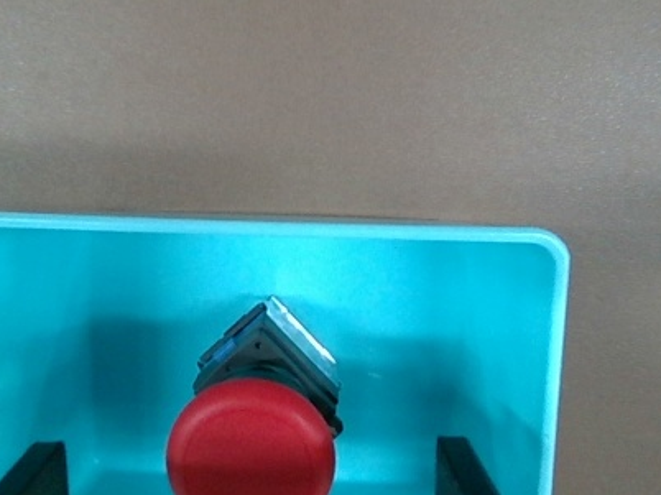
Q1. Range to the red button in centimeters? Round it.
A1. 14 centimeters

